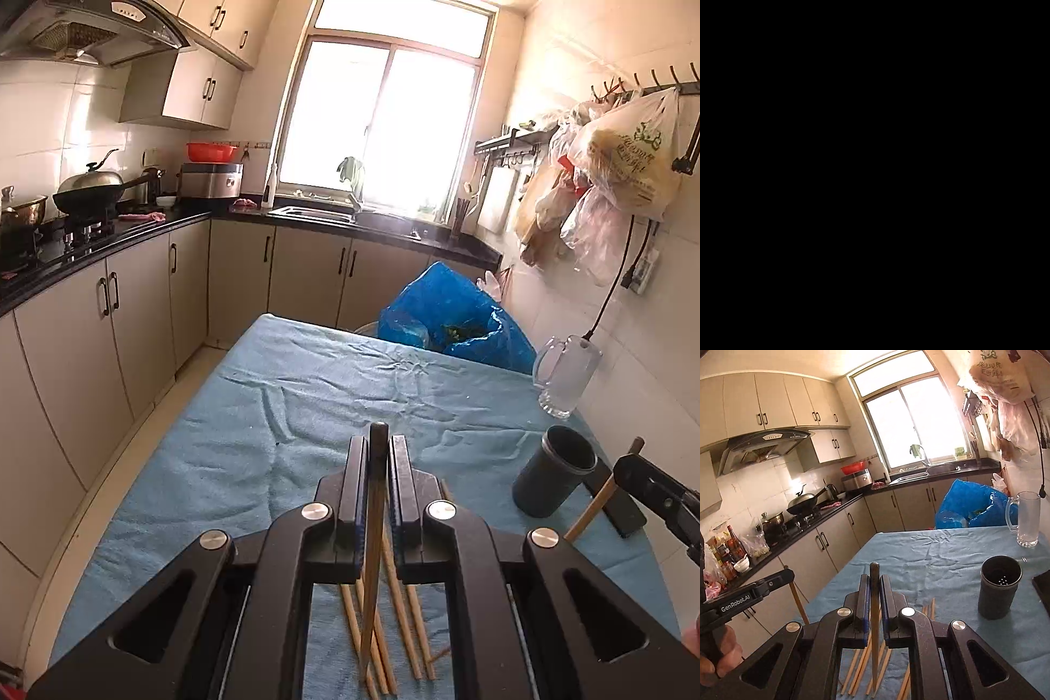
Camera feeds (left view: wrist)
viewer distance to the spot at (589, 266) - 0.65 meters
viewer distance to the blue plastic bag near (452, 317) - 0.92 meters
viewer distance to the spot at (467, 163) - 1.69 meters
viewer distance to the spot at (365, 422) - 0.46 meters
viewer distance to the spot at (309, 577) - 0.06 meters
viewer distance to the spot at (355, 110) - 1.70 meters
